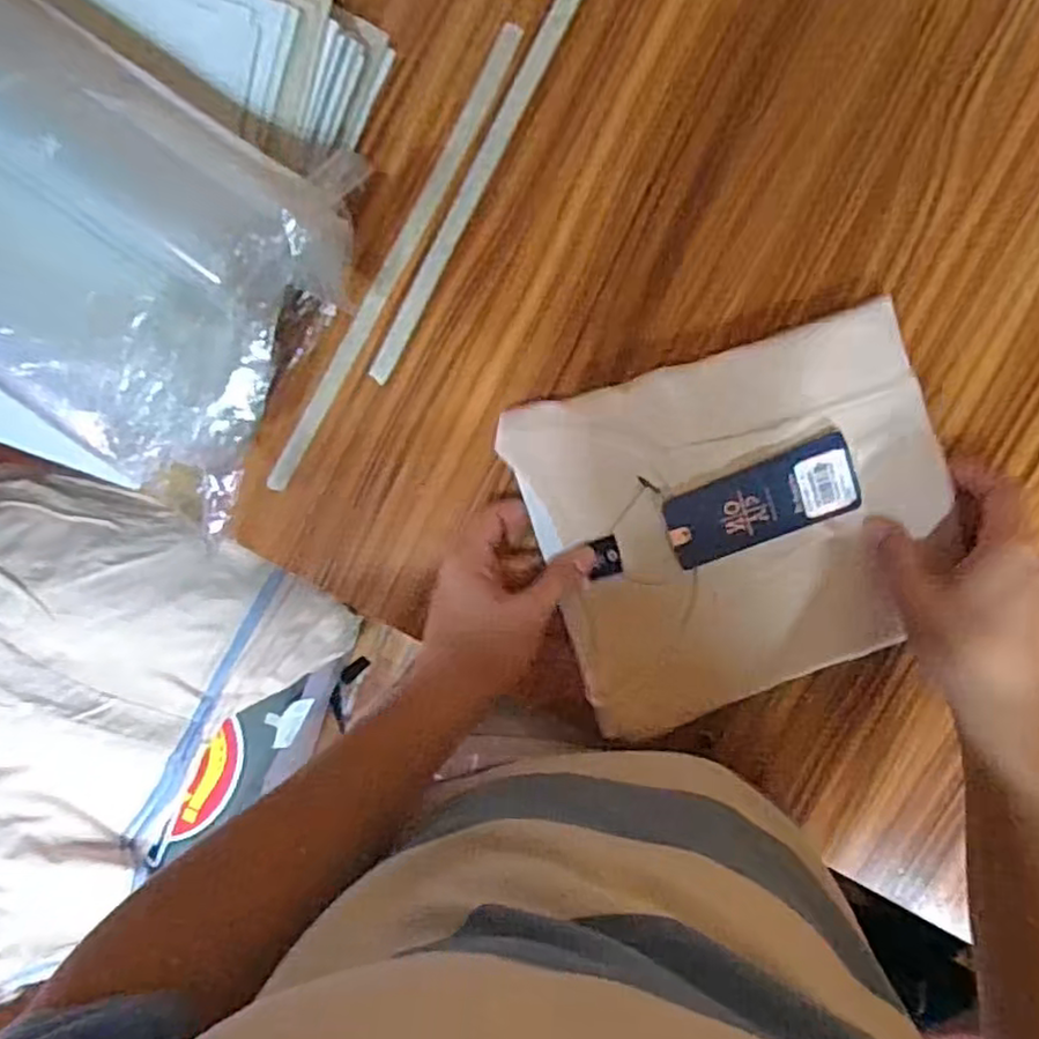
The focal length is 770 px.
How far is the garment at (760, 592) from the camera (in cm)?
48.6
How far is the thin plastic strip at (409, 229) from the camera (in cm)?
48.6
